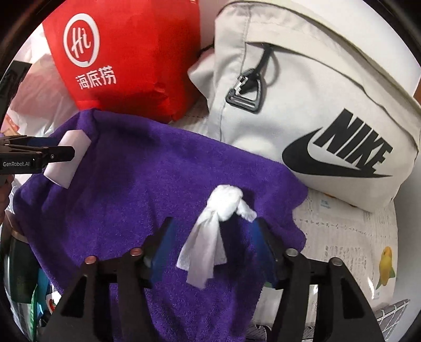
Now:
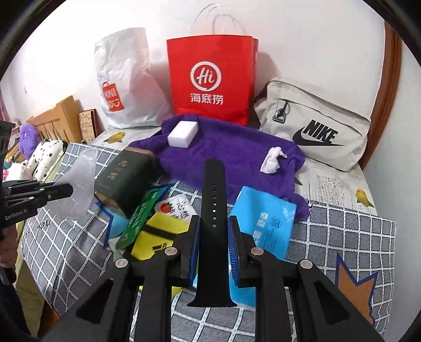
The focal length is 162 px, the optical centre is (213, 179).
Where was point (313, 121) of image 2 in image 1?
[347, 115]
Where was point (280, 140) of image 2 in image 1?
[249, 159]
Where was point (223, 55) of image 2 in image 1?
out of view
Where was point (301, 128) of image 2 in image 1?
[313, 132]
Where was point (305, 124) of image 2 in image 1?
[325, 120]
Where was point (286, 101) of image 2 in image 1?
[267, 49]
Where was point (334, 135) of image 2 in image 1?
[385, 156]
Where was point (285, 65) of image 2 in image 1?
out of view
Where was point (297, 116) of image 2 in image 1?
[301, 93]
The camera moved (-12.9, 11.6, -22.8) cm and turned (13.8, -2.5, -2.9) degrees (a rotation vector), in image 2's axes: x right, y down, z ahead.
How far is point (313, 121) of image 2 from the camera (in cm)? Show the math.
In image 1: (347, 115)
Lens distortion: too large to triangulate
Depth ≈ 32.4 cm
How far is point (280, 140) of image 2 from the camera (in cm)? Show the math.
In image 1: (249, 159)
Lens distortion: too large to triangulate
Depth ≈ 36.9 cm
